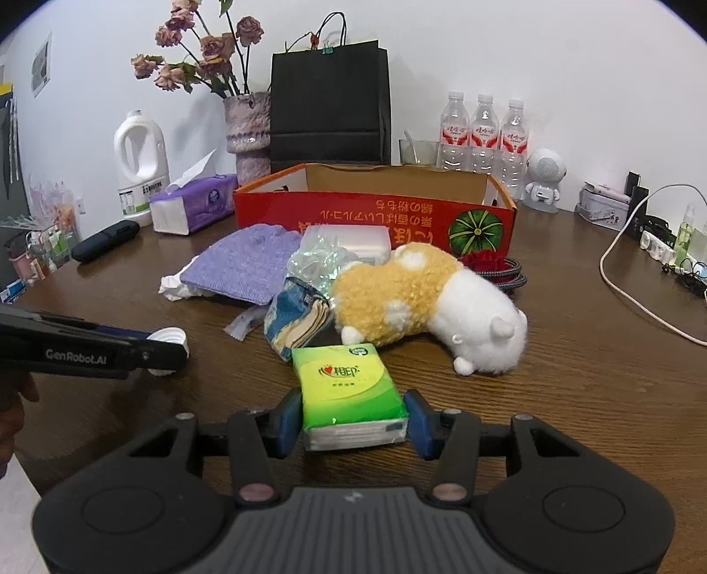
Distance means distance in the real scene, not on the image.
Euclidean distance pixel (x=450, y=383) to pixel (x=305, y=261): 141 millimetres
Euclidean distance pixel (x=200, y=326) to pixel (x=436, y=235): 249 millimetres
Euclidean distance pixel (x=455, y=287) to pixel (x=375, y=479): 131 millimetres
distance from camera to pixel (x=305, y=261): 253 millimetres
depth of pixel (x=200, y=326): 262 millimetres
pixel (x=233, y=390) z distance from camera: 204 millimetres
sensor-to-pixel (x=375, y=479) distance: 152 millimetres
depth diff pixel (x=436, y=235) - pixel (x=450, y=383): 128 millimetres
